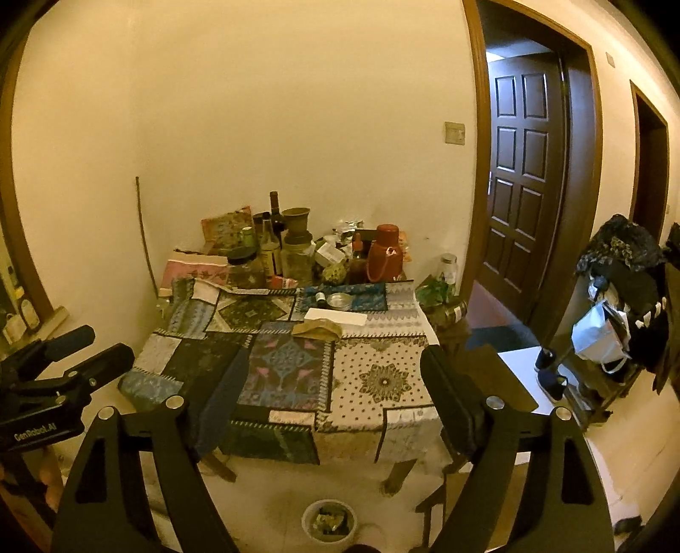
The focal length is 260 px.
> Please report the distance between the lens and the surface at (x=470, y=89).
approximately 704 mm
> Which one is farther, camera-wise: the surface at (x=269, y=419) or the surface at (x=550, y=228)?
the surface at (x=550, y=228)
> Let me know the depth of the surface at (x=497, y=209).
approximately 1716 mm
> What depth would a depth sensor at the camera report for the surface at (x=419, y=88)?
approximately 732 mm
> What's the 3D distance the surface at (x=550, y=228) to the surface at (x=210, y=201)?
approximately 1939 mm
> For the log: distance between the surface at (x=269, y=419) and the surface at (x=299, y=76)?
approximately 1044 mm
> The surface at (x=299, y=76) nearer to the lens than the surface at (x=210, y=201)? (yes/no)
yes
